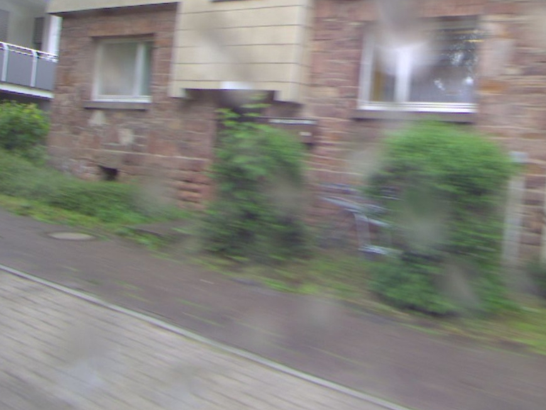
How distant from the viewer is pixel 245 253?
7.53 meters

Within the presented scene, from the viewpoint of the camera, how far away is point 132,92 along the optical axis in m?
12.3

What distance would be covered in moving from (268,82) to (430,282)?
4.37 metres

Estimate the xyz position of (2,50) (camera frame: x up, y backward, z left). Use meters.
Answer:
(3.99, -17.45, 7.12)

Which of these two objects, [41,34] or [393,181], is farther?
[41,34]

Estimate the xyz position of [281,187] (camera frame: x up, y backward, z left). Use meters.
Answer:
(0.20, -7.47, -0.11)

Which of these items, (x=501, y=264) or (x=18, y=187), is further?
(x=18, y=187)

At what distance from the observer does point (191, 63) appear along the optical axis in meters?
10.2

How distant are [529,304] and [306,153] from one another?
12.8 feet

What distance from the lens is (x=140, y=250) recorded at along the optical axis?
8148mm

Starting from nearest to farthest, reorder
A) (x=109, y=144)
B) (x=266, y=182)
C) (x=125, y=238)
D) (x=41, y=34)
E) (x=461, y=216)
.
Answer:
1. (x=461, y=216)
2. (x=266, y=182)
3. (x=125, y=238)
4. (x=109, y=144)
5. (x=41, y=34)

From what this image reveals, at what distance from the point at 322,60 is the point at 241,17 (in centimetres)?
153

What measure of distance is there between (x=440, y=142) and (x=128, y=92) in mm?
7967

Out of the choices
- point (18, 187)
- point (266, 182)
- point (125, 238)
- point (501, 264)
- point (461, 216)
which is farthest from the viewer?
point (18, 187)

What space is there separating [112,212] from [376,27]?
4.62 m

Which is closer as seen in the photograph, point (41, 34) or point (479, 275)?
point (479, 275)

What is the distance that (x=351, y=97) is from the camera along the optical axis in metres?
8.70

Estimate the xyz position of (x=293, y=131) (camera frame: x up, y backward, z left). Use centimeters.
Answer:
(105, -911, -32)

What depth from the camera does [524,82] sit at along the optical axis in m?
7.19

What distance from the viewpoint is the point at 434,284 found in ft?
19.6

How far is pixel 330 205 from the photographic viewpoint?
8887mm

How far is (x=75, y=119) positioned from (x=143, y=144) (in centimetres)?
200

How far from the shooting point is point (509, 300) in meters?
6.53
